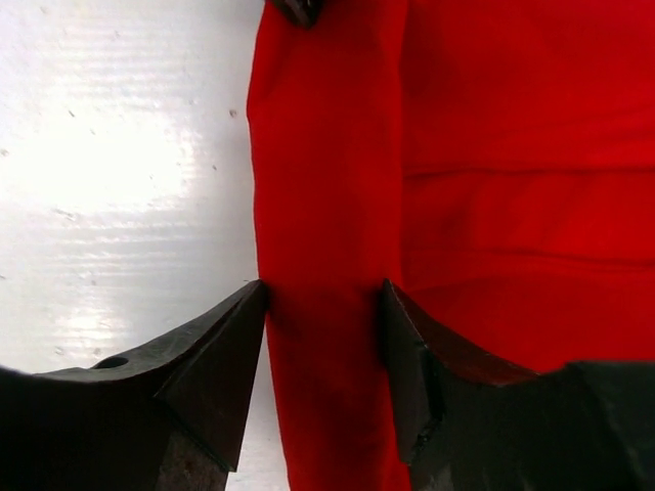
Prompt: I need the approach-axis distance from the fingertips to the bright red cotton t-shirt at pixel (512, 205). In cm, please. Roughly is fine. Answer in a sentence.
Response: The approach depth from the fingertips to the bright red cotton t-shirt at pixel (512, 205) is about 4 centimetres.

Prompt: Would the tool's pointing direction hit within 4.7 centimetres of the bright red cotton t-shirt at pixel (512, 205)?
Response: nope

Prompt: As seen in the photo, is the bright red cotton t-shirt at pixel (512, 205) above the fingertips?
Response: Yep.

